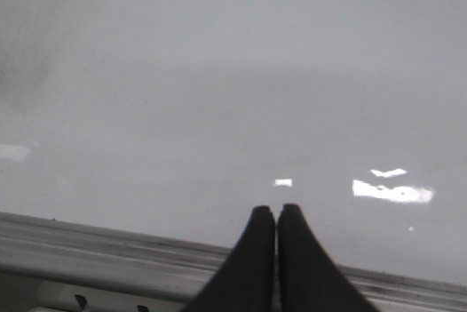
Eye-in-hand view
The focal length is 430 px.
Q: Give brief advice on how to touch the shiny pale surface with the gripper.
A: Touch lightly to avoid scratching it
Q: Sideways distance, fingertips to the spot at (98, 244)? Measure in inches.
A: 2.5 to the left
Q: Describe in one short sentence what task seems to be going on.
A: The gripper is over a glossy whitish surface, perhaps to wipe or write on it, but the exact task isn't clear.
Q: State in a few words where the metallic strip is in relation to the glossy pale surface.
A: Along the surface's edge
